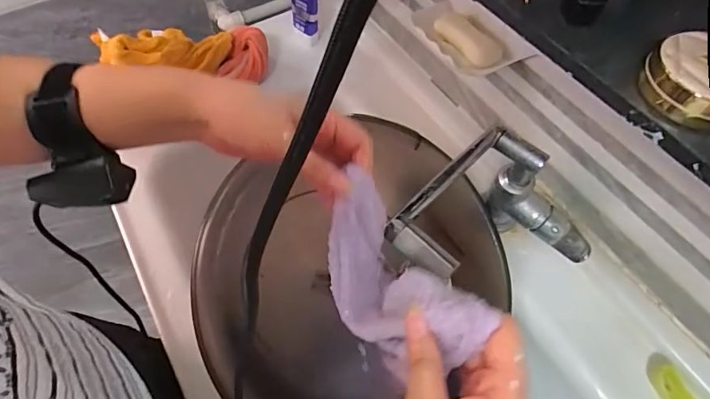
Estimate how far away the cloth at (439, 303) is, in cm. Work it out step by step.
Edges: (333, 204), (477, 355)
Real size ≈ 14.7 cm
Size in pixels = √((477 - 333)² + (355 - 204)²) = 209 px
Focal length ≈ 440 px
Depth = focal length · real size / size in pixels = 440 · 14.7 / 209 = 30.9 cm
